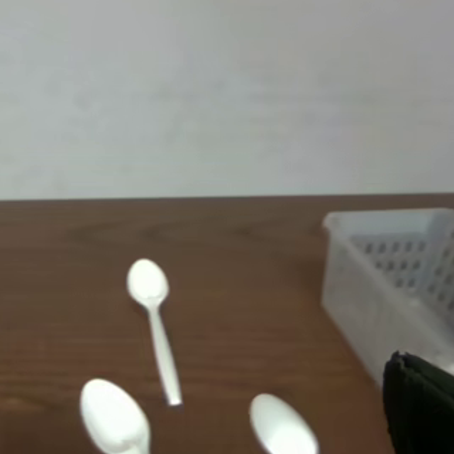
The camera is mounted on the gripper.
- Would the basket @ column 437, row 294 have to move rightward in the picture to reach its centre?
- no
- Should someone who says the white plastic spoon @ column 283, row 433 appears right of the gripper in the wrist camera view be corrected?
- no
